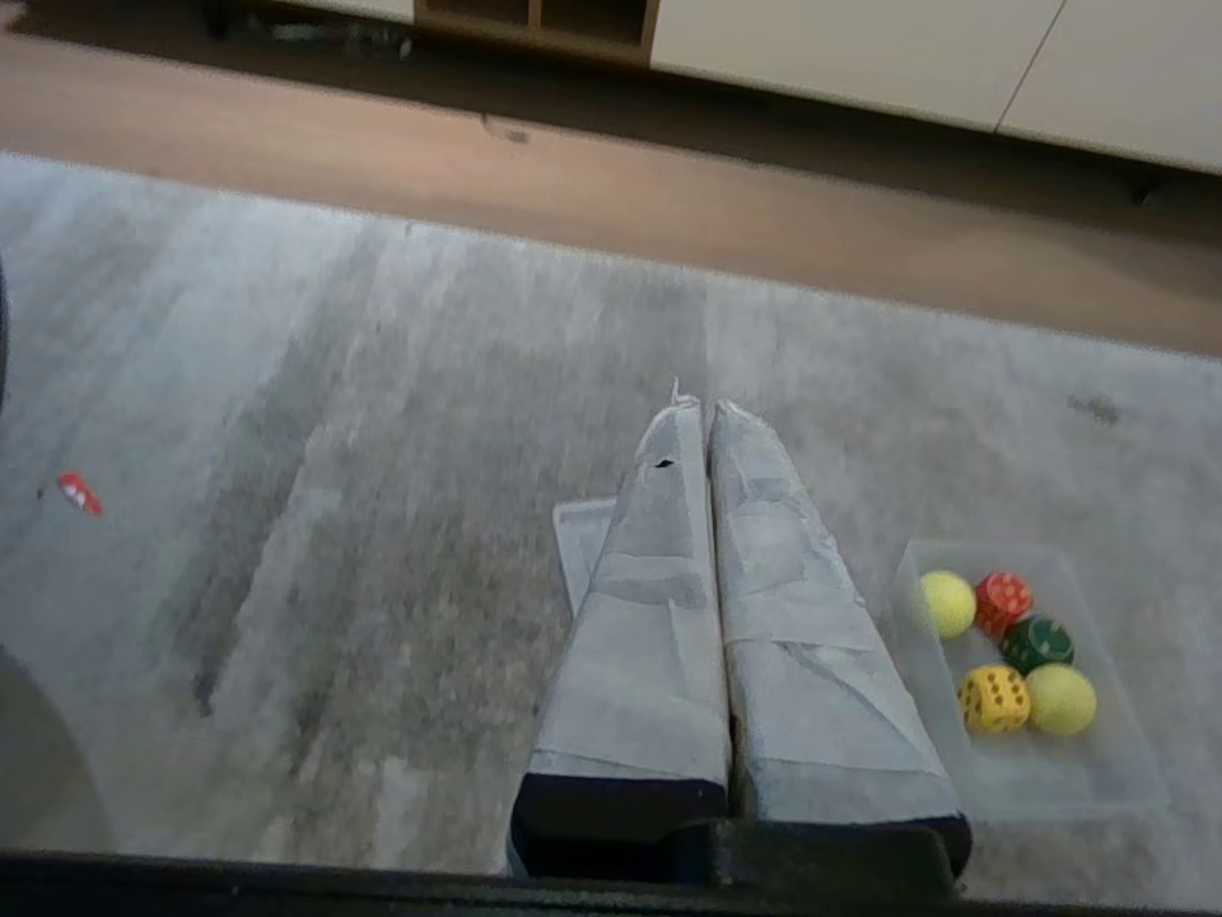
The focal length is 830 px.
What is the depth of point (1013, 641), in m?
0.830
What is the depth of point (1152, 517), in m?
1.006
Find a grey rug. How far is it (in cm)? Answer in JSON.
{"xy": [334, 386], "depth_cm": 95.5}
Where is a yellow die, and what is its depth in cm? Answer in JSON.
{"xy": [996, 704], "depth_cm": 76.4}
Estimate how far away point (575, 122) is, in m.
1.382
